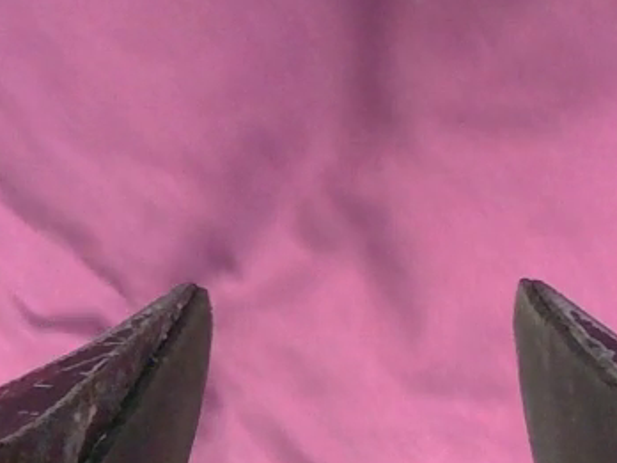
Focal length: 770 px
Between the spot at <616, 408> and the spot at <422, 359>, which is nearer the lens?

spot at <616, 408>

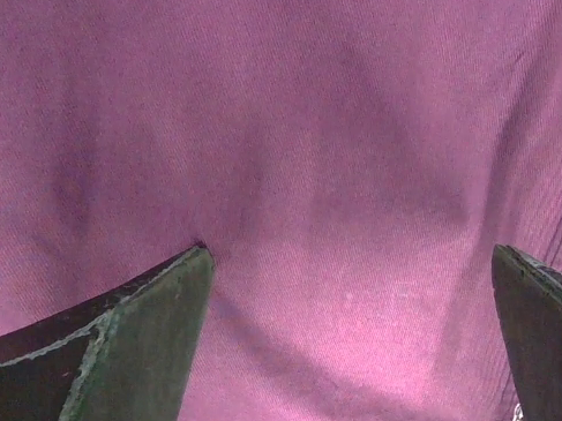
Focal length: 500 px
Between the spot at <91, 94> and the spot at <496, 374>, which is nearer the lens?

spot at <91, 94>

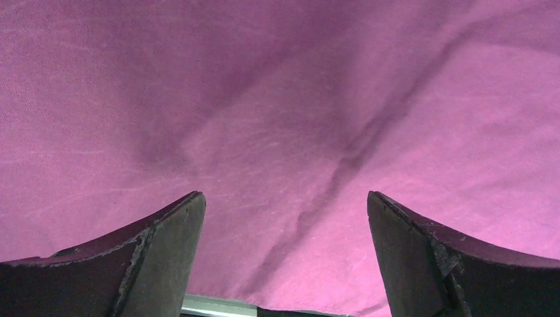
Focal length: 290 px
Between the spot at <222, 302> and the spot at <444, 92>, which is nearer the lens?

spot at <444, 92>

